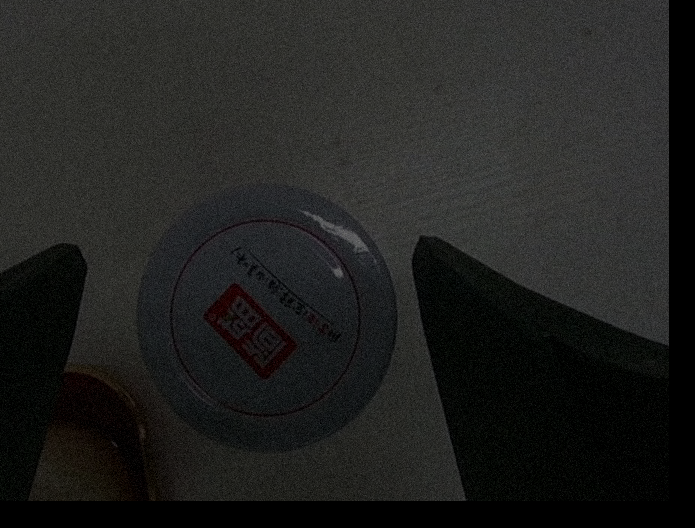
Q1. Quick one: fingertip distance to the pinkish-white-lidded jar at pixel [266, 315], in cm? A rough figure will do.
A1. 2 cm

